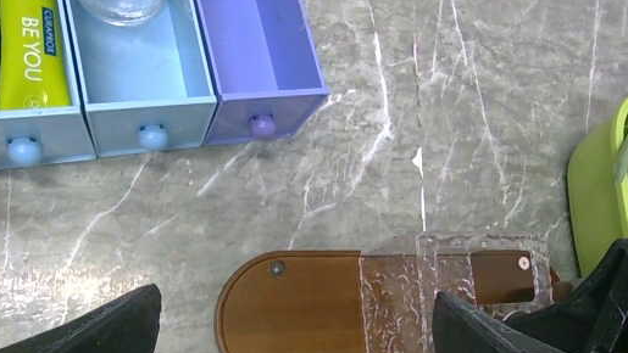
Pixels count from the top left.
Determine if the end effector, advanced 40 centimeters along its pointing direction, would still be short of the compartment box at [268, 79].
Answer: no
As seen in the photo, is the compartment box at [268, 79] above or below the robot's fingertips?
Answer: In the photo, the compartment box at [268, 79] is above the robot's fingertips.
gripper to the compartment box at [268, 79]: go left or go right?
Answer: For the compartment box at [268, 79], it's left.
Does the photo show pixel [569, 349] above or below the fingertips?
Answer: In the photo, pixel [569, 349] is below the fingertips.
